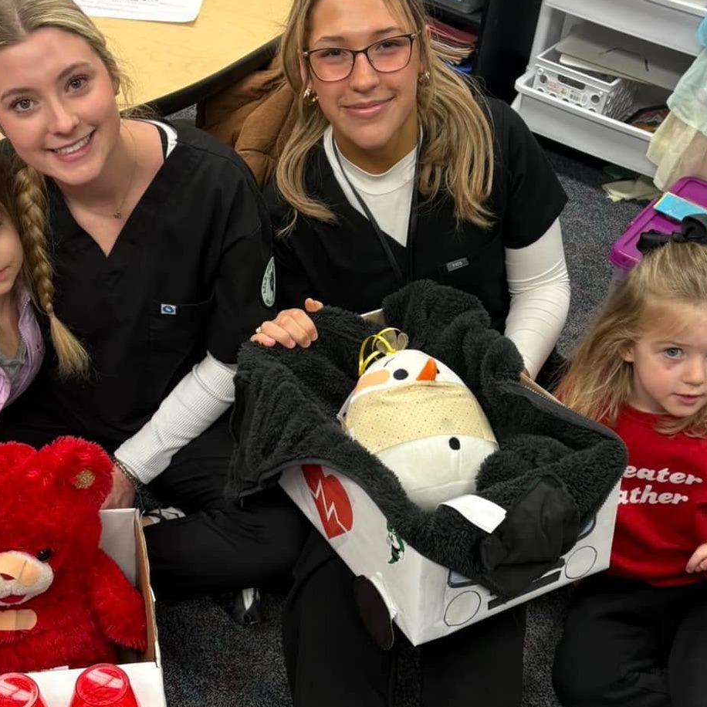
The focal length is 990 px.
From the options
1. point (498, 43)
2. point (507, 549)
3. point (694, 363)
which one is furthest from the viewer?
point (498, 43)

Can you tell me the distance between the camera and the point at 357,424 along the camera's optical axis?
1166 millimetres

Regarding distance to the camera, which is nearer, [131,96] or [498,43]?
[131,96]

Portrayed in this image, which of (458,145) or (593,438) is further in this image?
(458,145)

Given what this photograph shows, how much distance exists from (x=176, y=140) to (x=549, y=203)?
54 cm

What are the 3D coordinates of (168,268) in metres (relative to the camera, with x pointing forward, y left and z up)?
(1.29, 0.24, 0.11)

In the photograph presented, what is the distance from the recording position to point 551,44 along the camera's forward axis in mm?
2336

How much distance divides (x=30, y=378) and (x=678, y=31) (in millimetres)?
1508

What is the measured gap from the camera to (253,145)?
4.85ft

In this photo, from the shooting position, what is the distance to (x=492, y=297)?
1501 millimetres

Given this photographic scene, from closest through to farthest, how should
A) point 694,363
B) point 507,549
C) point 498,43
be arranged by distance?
1. point 507,549
2. point 694,363
3. point 498,43

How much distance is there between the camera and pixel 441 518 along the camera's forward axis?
1017 mm

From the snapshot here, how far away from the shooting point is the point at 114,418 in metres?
1.38

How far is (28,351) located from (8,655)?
39 centimetres

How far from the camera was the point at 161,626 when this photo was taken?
140 centimetres

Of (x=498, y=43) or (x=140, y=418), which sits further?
(x=498, y=43)

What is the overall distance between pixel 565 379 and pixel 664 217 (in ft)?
2.59

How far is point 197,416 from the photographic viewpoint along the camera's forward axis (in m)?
1.35

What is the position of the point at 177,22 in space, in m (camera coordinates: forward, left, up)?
(1.66, 0.30, 0.56)

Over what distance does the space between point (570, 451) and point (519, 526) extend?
0.16m

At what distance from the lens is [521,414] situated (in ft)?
3.95

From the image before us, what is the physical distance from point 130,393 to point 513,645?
61cm

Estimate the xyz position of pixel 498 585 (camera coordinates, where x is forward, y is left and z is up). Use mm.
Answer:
(1046, -152, -244)
